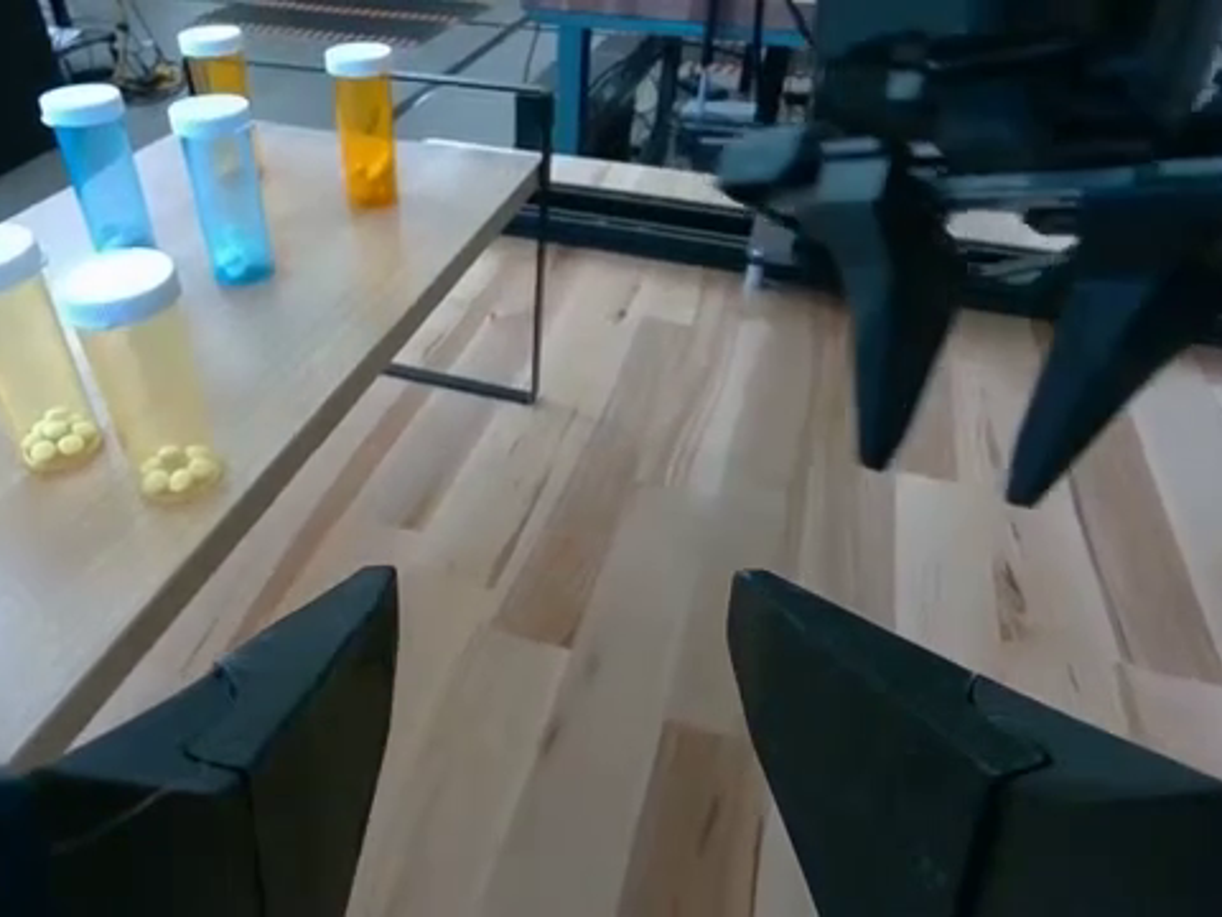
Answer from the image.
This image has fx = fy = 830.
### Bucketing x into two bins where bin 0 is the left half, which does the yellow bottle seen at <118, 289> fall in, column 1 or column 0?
Column 0

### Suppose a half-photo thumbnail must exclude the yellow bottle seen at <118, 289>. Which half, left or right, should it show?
Right

